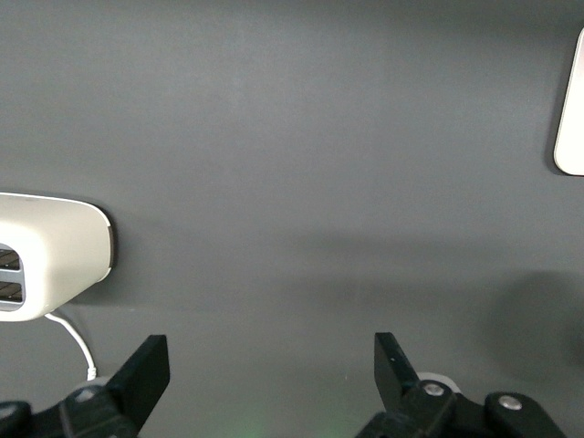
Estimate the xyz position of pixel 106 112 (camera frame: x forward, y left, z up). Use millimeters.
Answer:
(529, 284, 166)

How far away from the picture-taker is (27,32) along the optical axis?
507 mm

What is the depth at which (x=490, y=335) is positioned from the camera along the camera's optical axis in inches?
23.38

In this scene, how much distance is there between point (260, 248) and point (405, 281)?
24.2cm

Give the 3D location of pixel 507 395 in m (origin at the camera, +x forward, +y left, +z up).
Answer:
(0.101, -0.062, -0.050)

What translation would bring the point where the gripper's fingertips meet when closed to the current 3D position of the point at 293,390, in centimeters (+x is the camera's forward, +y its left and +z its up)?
(46.3, -0.8, -23.6)

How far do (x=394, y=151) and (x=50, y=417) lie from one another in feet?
1.669

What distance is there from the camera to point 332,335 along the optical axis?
23.69 inches

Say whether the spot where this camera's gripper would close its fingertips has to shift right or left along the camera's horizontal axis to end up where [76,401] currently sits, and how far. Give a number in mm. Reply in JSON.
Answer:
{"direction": "left", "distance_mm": 54}

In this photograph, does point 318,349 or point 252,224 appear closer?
point 252,224

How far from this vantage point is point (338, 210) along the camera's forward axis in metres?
0.554

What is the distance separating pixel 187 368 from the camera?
0.623m

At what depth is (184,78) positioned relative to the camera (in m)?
0.516

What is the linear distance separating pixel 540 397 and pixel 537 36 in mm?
588

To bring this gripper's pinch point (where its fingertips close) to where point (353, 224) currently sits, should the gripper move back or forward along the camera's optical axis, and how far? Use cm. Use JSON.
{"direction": "forward", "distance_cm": 39.4}

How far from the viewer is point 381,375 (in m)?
0.141

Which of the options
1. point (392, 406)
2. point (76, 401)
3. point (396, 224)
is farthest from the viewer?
point (396, 224)

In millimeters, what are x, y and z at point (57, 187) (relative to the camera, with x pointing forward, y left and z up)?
(556, 377, 56)

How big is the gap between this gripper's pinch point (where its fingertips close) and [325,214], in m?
0.403

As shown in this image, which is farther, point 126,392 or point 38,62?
point 38,62

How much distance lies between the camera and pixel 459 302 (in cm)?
58.3

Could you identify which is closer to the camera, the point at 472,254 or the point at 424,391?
the point at 424,391

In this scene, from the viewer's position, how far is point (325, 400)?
630 millimetres

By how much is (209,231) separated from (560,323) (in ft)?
1.974

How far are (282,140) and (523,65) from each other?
36.1cm

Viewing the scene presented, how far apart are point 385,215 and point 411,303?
157mm

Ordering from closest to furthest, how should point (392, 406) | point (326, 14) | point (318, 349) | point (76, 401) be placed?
point (76, 401)
point (392, 406)
point (326, 14)
point (318, 349)
